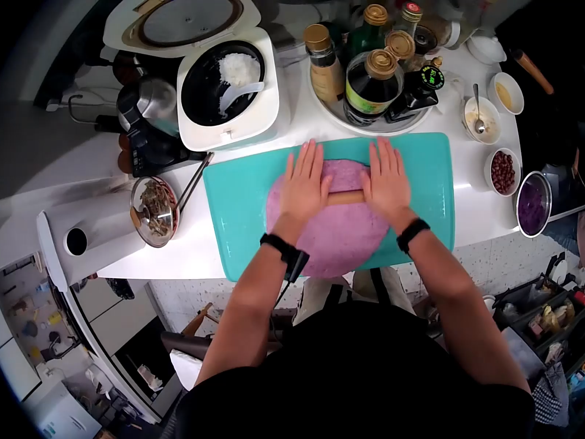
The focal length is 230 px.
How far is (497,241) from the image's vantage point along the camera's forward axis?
3.896 feet

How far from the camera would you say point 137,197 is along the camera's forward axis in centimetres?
59.3

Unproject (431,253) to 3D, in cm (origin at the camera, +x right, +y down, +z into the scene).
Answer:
(24.1, 6.0, 33.6)

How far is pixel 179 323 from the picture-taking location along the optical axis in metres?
1.982

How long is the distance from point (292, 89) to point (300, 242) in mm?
357

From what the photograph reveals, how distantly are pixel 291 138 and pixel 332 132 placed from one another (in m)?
0.094

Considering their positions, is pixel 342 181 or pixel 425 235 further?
pixel 342 181

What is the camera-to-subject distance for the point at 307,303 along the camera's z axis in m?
0.680

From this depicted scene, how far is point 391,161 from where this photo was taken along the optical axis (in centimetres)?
40.8

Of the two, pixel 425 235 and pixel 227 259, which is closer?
pixel 425 235

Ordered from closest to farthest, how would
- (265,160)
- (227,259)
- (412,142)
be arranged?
(412,142)
(265,160)
(227,259)

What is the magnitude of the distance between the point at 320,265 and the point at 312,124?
32.3 cm

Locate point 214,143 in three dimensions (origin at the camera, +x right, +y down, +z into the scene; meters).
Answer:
(-0.142, -0.135, 0.371)

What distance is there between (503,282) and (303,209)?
2.134 metres

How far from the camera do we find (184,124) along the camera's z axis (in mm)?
374

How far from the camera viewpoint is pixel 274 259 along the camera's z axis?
1.252ft

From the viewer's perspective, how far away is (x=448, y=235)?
1.499ft

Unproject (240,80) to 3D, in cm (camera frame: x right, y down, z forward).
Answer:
(-11.3, -28.9, 39.7)

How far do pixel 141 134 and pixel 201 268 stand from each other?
64.66 inches

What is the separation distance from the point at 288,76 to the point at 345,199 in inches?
12.54

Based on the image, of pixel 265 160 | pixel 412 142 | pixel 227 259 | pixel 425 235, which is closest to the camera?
pixel 425 235

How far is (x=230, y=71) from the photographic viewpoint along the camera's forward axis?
1.263 feet

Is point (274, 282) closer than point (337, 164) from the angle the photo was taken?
Yes
